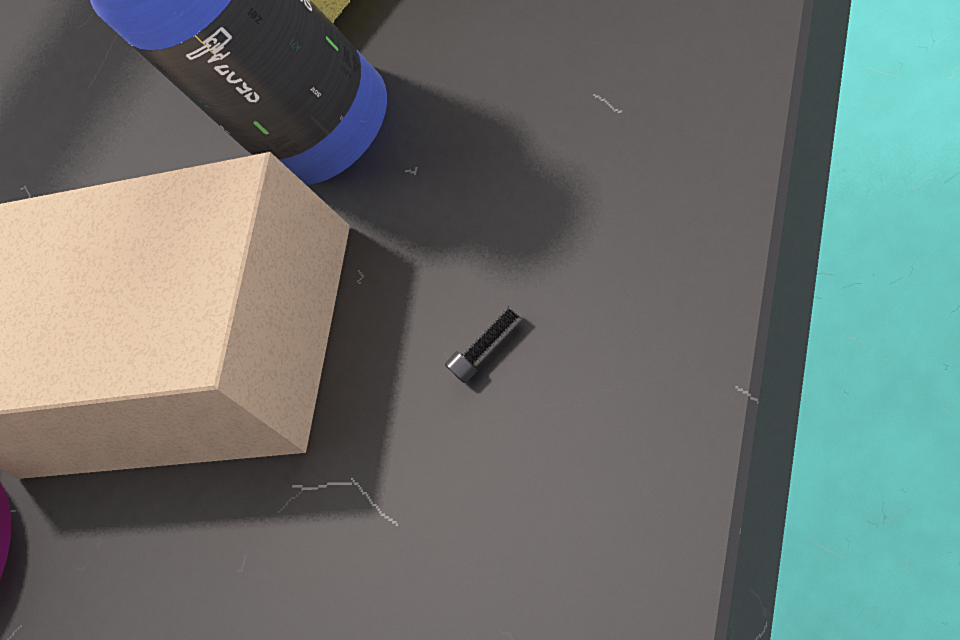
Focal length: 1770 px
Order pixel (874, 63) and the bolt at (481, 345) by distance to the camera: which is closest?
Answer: the bolt at (481, 345)
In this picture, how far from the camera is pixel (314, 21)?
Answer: about 50.8 centimeters
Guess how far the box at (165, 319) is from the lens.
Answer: about 47.7 centimeters
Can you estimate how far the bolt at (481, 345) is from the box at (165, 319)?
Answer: about 8.6 centimeters
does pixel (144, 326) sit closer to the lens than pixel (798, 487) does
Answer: yes
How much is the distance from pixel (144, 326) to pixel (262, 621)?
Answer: about 8.6 centimeters
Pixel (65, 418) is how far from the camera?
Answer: about 48.9 centimeters
